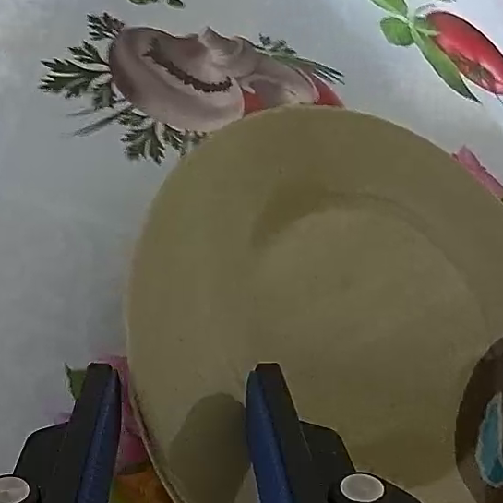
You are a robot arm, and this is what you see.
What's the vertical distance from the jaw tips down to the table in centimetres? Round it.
2cm.
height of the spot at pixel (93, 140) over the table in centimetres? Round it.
0cm.
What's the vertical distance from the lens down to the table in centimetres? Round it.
15cm.
